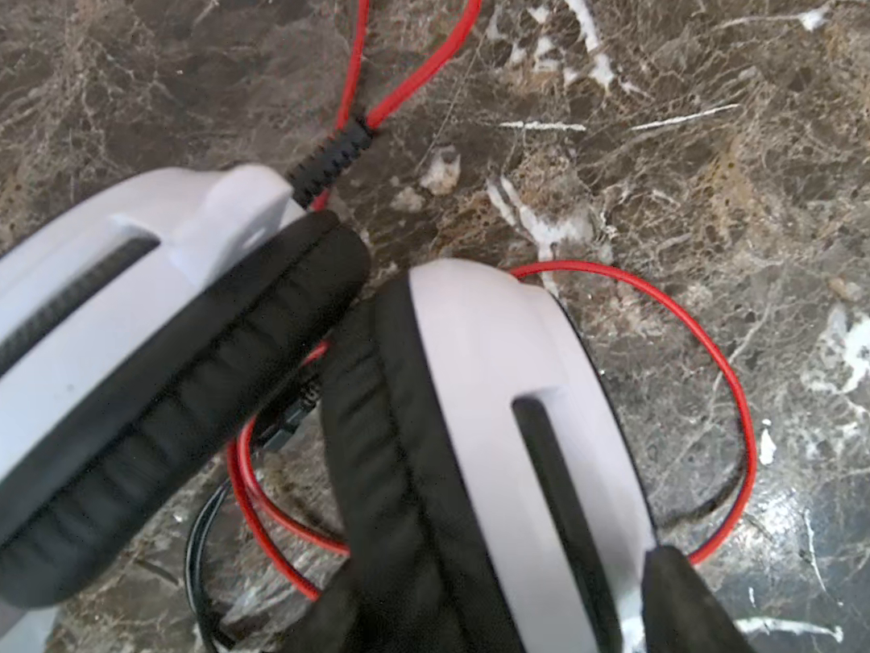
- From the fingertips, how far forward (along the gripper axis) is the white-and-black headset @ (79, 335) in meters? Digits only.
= 0.015
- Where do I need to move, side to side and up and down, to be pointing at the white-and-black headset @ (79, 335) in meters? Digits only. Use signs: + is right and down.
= (-0.072, -0.037)
